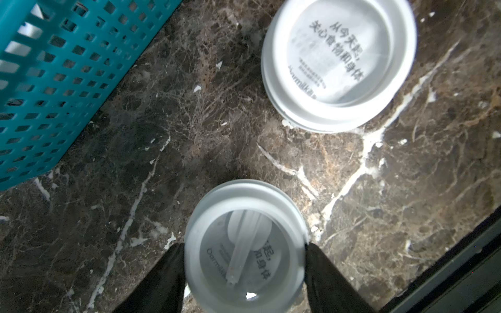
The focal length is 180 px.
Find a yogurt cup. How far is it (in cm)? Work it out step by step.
Pixel: (267, 289)
Opposite edges: (185, 246), (304, 246)
Apparent span = 304 − 185 = 119 px
True span ≈ 6.0 cm
Distance = focal length × true span / apparent span = 180 × 6.0 / 119 = 9.1 cm
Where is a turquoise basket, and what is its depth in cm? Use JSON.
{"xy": [72, 44], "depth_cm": 10.6}
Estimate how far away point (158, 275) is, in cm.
7.1
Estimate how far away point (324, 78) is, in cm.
9.1
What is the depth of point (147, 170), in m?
0.17
